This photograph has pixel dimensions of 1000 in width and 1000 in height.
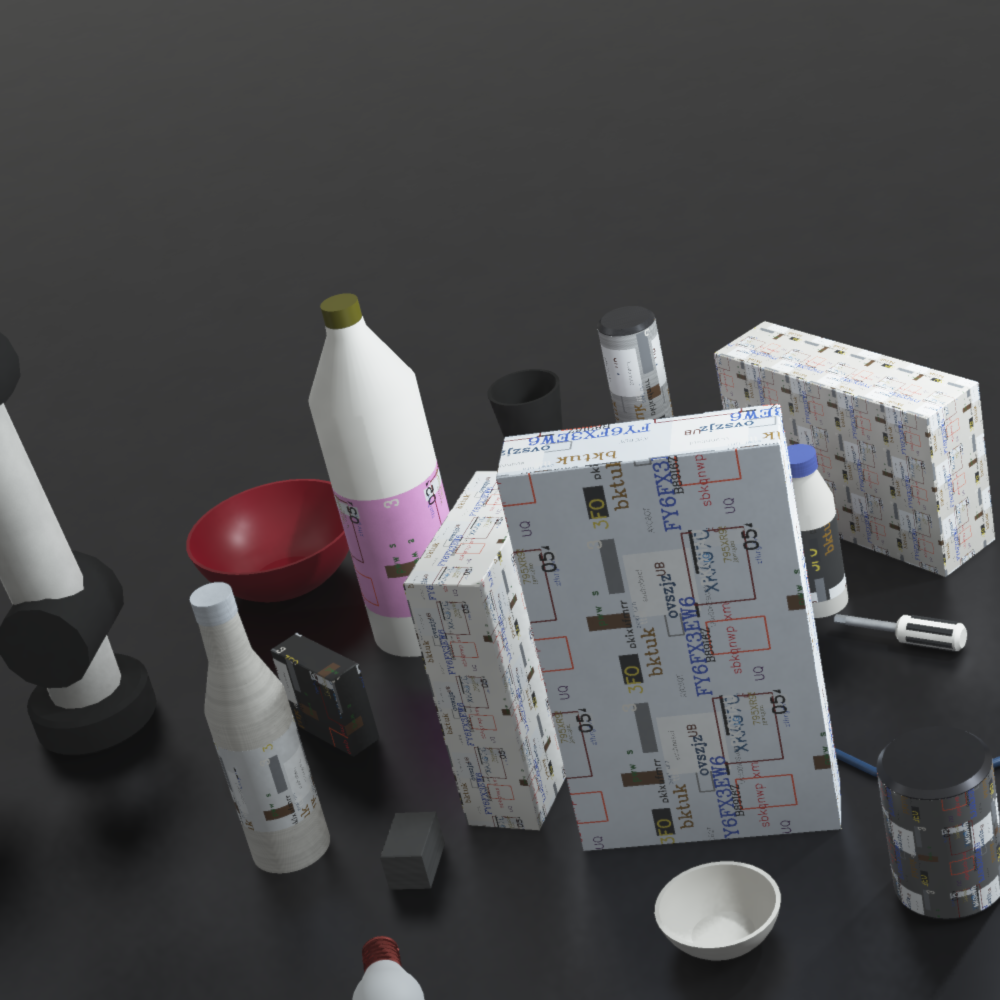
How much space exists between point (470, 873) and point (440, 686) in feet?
0.459

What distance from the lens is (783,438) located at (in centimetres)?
145.9

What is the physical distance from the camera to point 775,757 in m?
1.551

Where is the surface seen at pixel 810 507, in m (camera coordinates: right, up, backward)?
(0.243, -0.006, -1.753)

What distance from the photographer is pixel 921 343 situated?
2.158 metres

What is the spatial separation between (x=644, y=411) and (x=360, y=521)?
0.355m

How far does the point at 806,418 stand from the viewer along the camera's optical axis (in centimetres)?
185.2

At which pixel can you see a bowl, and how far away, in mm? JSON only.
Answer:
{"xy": [718, 909], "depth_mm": 1526}

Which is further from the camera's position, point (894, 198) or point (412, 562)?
point (894, 198)

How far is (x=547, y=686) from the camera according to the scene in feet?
5.052

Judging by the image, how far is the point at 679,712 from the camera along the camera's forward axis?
1.539 m

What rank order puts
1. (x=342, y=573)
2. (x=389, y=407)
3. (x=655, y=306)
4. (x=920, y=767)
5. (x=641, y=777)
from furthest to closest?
(x=655, y=306) > (x=342, y=573) > (x=389, y=407) > (x=641, y=777) > (x=920, y=767)

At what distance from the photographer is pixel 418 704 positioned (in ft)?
5.948

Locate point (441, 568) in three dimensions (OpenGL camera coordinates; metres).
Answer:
(-0.041, -0.048, -1.564)

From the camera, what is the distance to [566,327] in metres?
2.342

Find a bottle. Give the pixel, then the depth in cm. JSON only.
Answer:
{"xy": [818, 533], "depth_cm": 176.3}

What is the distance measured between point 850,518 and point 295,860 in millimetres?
553

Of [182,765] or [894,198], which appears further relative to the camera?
[894,198]

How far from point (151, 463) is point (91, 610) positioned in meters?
0.477
